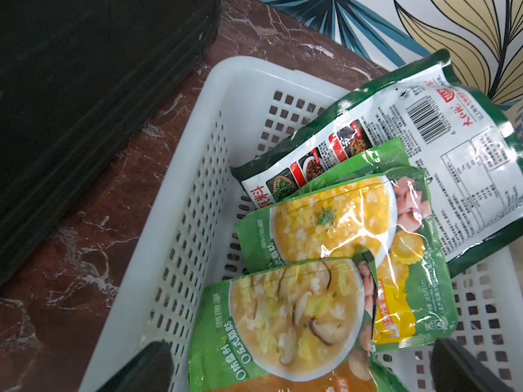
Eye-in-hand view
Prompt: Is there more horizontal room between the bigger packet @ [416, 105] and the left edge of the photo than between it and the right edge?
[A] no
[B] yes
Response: B

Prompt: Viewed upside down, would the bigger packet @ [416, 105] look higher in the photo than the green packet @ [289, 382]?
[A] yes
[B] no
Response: B

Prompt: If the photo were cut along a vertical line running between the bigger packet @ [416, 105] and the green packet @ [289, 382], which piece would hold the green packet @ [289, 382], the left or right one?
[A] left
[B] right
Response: A

